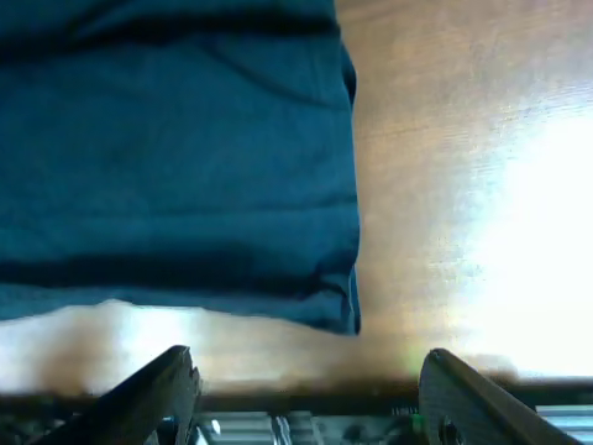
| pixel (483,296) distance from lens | 313 millimeters |
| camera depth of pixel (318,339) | 368 millimeters |
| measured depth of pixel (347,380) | 386 millimeters |
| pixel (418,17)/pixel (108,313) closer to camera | pixel (418,17) |
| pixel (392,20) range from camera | 239 millimeters |
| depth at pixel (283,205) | 308 millimeters |
